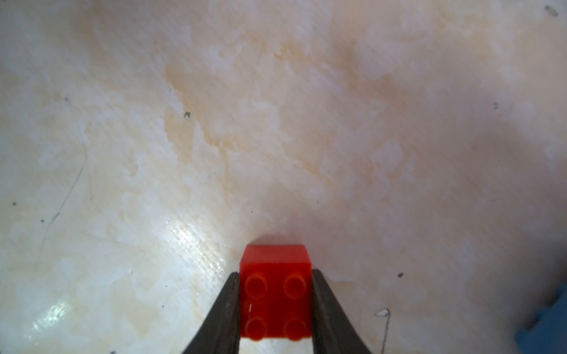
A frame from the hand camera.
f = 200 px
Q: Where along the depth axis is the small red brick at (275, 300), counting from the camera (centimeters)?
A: Its depth is about 8.4 cm.
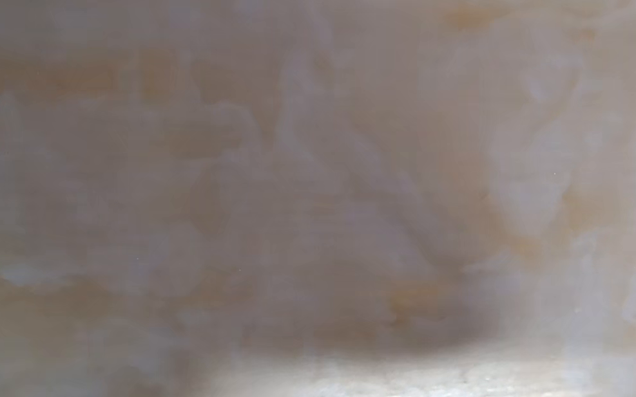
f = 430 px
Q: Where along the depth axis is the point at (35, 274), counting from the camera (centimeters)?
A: Its depth is about 12.1 cm.
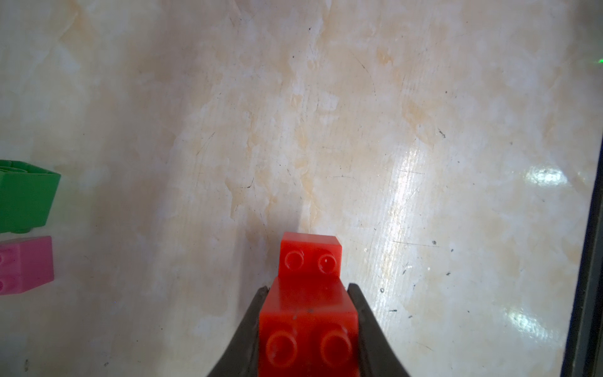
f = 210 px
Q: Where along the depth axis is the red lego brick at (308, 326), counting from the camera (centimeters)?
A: Its depth is about 6.6 cm.
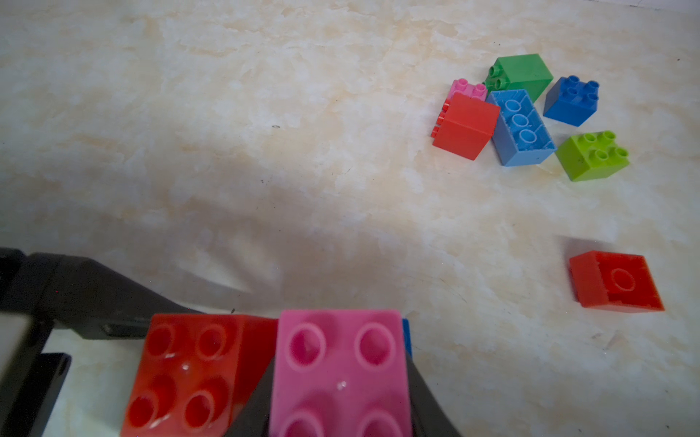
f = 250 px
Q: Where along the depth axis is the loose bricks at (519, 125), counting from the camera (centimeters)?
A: Its depth is about 20.6 cm.
